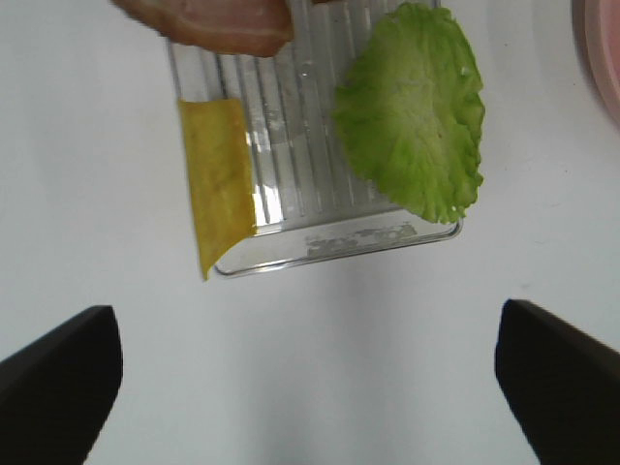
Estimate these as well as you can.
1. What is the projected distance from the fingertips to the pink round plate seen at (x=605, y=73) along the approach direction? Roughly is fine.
about 6 in
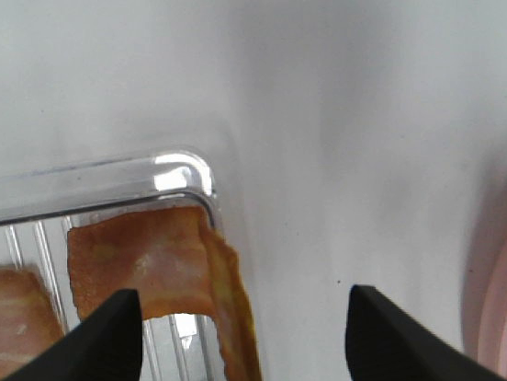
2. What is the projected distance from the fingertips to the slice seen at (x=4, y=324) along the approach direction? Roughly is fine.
about 2 in
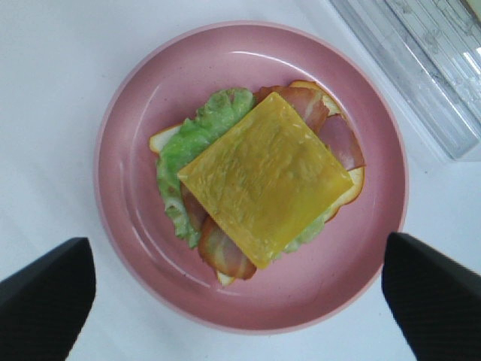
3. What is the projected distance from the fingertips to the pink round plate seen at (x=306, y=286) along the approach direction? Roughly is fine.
about 4 in
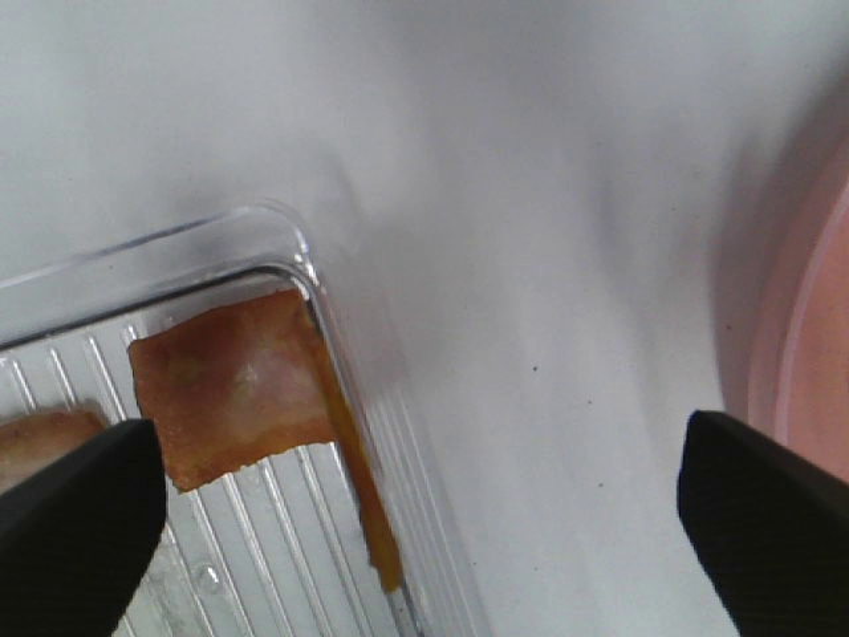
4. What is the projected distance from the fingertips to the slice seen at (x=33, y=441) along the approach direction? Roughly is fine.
about 2 in
